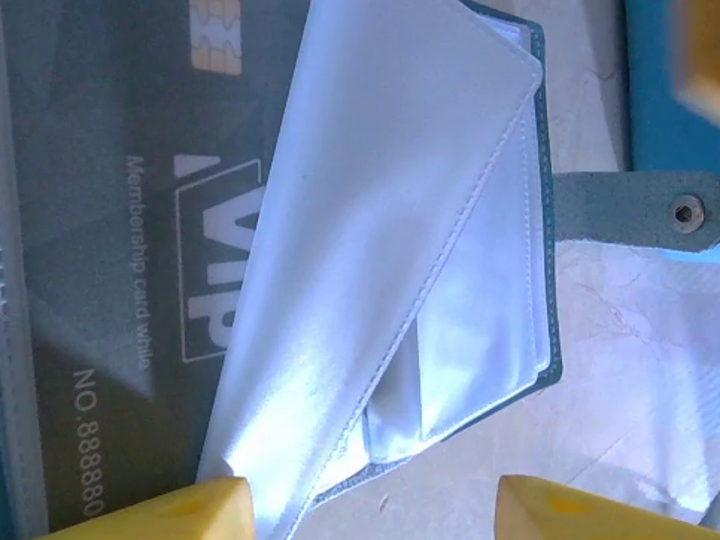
What horizontal-and-vertical displacement aligns the gripper with the pale sleeve at [391, 225]? 3 mm to the right, 40 mm up.
How far ahead of your fingertips is the pale sleeve at [391, 225], counting only the way the gripper faces? 20 mm.
